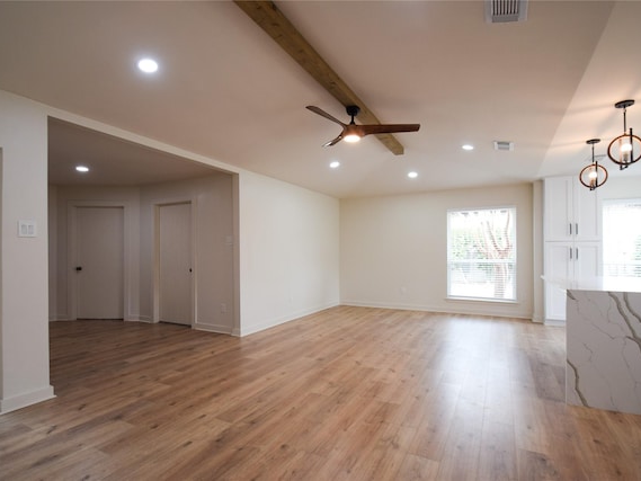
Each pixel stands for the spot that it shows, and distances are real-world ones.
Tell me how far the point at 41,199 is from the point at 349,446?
3.13m

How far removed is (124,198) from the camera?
635 cm

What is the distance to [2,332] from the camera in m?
2.64

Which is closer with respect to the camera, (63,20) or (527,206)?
(63,20)

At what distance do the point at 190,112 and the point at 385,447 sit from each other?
10.9ft

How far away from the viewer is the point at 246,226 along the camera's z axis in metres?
5.18

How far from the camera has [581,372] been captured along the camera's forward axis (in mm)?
2791

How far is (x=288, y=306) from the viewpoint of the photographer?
612 centimetres

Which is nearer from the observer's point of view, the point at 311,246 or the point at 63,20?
the point at 63,20

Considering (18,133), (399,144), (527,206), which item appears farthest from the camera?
(527,206)

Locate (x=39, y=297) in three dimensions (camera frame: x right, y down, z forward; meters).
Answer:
(-2.35, 0.48, 2.86)

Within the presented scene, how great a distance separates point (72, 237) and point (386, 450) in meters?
6.72

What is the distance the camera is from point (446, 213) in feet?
22.4

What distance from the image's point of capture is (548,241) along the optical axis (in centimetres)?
574

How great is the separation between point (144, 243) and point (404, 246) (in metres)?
5.07

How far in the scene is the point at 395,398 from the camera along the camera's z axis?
9.51ft

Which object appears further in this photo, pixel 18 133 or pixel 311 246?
pixel 311 246

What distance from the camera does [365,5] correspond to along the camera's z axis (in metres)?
2.15

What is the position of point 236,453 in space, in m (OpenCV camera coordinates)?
(-0.52, 1.32, 2.12)

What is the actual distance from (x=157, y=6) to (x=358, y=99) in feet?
6.29

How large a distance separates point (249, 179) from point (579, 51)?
4114mm

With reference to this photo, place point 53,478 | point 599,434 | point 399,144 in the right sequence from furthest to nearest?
1. point 399,144
2. point 599,434
3. point 53,478

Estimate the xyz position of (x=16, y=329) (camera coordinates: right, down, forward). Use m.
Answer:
(-2.42, 0.71, 2.71)
